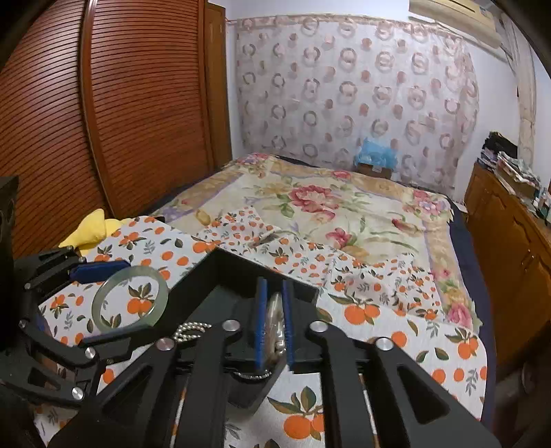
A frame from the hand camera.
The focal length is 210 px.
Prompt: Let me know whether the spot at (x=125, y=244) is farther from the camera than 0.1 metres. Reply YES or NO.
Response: YES

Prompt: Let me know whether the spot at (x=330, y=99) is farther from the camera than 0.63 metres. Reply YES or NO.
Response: YES

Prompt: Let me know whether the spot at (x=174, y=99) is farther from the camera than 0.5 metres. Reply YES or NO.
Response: YES

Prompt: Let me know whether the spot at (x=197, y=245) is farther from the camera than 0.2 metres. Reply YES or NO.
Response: YES

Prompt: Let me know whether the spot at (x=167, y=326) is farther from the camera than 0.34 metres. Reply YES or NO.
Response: NO

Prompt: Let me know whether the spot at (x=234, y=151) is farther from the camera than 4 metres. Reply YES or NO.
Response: NO

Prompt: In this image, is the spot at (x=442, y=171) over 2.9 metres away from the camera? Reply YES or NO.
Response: NO

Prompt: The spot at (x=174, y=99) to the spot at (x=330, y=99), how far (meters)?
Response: about 1.327 metres

